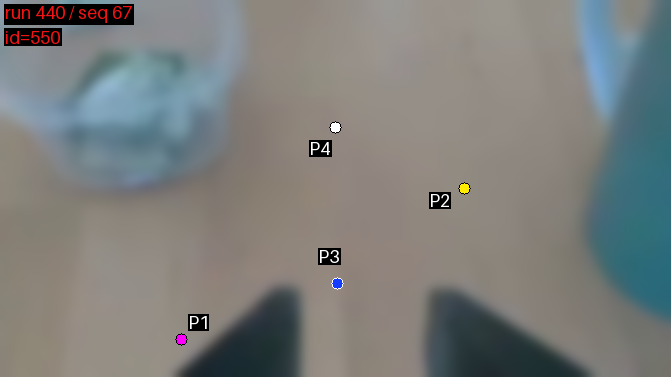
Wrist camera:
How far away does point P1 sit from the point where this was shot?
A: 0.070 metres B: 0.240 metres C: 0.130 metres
B

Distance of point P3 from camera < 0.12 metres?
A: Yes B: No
B

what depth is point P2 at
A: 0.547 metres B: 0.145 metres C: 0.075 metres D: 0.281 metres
D

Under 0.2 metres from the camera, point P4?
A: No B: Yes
A

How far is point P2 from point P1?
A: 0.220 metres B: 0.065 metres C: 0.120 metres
C

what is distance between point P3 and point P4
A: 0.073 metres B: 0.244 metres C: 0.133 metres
A

